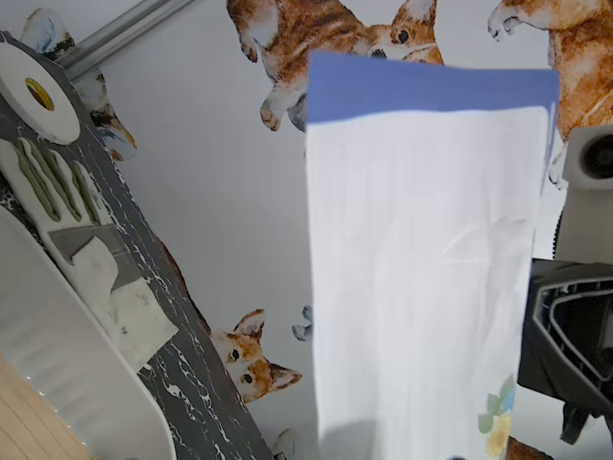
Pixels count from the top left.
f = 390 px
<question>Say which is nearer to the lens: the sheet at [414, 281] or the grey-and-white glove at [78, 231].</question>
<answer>the sheet</answer>
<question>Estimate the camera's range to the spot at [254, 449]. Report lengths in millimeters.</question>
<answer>587 millimeters</answer>
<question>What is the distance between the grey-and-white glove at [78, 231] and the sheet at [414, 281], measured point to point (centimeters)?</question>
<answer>42.6 centimeters</answer>
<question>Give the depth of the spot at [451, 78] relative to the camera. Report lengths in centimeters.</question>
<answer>9.8 centimeters</answer>
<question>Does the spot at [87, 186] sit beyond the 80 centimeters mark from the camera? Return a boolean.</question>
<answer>false</answer>
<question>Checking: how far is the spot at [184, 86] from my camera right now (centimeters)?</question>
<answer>67.3 centimeters</answer>
